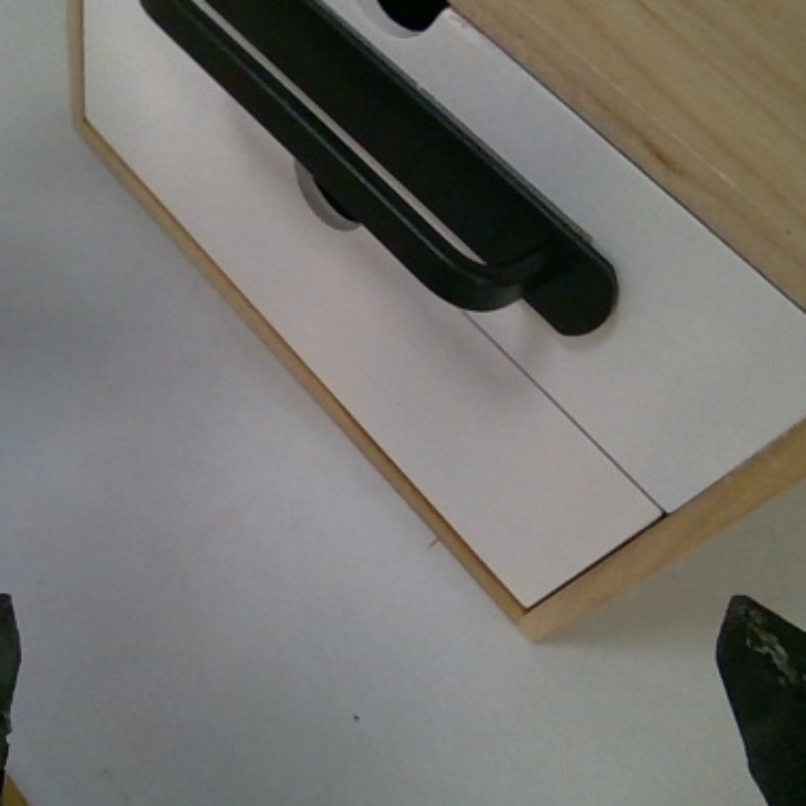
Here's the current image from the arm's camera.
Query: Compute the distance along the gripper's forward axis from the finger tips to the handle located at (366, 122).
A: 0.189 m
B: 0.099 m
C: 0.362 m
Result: A
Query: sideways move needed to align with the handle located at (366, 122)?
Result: 0.016 m to the right
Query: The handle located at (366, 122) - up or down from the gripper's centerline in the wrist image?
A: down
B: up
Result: B
